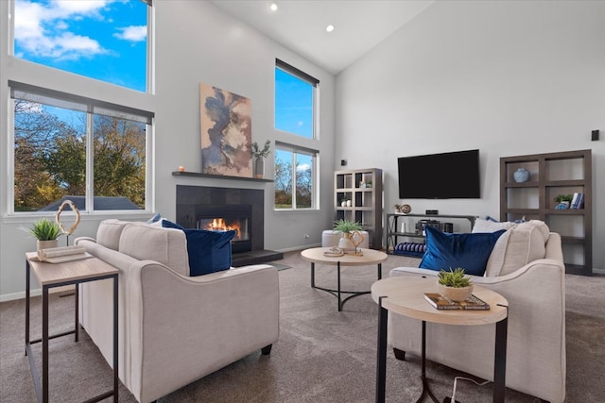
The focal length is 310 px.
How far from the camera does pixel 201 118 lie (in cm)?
480

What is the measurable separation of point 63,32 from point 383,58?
5.57 metres

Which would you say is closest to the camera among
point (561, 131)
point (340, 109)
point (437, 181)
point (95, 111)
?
point (95, 111)

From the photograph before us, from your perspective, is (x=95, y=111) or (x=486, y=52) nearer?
(x=95, y=111)

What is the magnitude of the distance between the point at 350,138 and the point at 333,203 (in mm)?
1575

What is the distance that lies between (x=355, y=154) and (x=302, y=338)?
538 cm

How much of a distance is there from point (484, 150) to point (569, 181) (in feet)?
4.27

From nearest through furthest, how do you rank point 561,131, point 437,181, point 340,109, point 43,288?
point 43,288, point 561,131, point 437,181, point 340,109

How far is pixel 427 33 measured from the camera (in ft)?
19.9

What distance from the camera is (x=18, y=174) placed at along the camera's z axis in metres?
3.26

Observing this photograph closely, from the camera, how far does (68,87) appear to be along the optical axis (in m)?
3.53

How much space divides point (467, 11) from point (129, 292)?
6.77 m

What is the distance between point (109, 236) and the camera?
6.93ft

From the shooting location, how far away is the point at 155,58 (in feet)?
14.0

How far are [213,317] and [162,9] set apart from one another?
14.7 feet

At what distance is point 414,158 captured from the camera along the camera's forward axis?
6102 millimetres

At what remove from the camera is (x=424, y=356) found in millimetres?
1783

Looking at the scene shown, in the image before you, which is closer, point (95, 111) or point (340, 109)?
point (95, 111)

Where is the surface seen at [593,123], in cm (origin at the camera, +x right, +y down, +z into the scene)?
(419, -113, 447)

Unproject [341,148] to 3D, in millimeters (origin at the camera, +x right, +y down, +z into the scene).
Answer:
(933, -1259, 7379)

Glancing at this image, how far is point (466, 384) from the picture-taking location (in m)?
1.72

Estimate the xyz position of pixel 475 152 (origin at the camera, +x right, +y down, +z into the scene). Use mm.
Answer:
(3017, -855, 5398)
